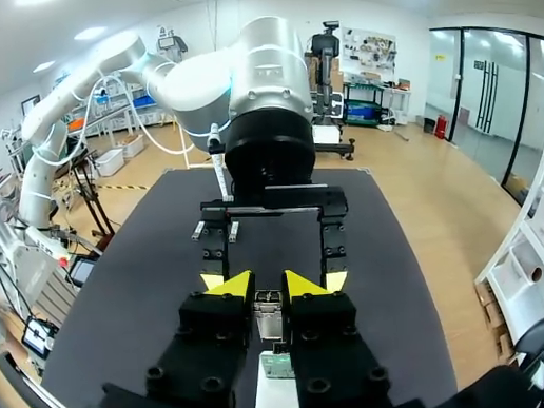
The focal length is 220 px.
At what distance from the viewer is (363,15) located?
252.3cm

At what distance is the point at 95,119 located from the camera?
84.94 inches

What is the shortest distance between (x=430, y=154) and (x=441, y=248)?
188.0 cm

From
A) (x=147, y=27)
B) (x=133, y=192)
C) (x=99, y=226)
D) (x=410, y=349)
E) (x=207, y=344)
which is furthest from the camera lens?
(x=147, y=27)

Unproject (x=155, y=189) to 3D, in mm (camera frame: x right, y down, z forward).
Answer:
(-356, -42, 615)

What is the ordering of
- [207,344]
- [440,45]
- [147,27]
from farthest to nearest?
[147,27]
[440,45]
[207,344]

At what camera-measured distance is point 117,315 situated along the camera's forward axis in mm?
288

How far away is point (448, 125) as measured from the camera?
295.7cm

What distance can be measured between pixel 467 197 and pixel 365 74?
2.709 metres

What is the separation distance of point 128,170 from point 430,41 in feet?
18.404

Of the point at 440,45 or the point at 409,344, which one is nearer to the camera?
the point at 409,344

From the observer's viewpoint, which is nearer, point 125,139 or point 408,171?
point 408,171

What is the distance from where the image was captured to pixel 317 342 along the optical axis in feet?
0.231

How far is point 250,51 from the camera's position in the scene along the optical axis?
0.707 ft

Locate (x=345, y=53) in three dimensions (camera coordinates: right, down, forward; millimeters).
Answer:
(1239, -2553, 2999)

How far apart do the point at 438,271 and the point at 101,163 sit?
3.663 metres

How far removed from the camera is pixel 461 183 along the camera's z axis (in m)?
1.883

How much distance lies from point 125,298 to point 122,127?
483.7 centimetres

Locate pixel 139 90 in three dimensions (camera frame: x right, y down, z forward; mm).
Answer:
(-2653, -2223, 3426)

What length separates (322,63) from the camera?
1.889 metres

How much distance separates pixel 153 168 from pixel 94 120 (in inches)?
46.90

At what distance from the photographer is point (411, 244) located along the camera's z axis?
133.3 centimetres

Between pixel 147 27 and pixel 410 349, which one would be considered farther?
pixel 147 27
